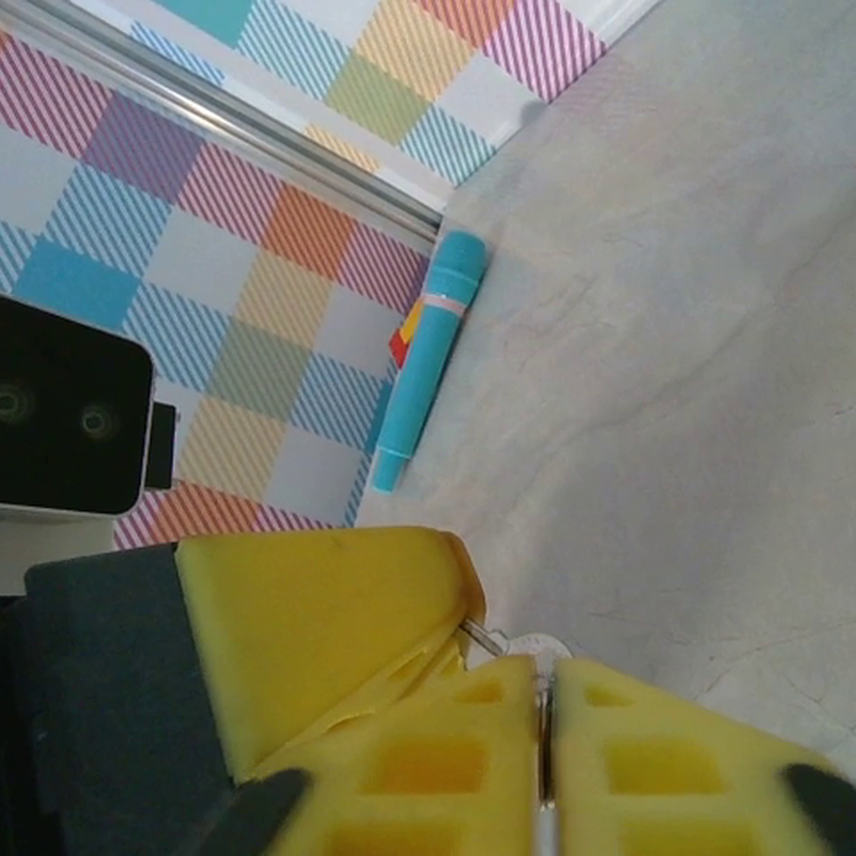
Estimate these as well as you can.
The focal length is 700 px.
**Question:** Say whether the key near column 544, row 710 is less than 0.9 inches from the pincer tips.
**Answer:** Yes.

